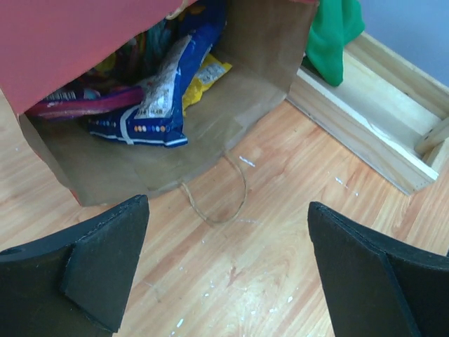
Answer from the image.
The gap between the jaw tips and the paper bag at (x=265, y=34) is about 11.7 inches.
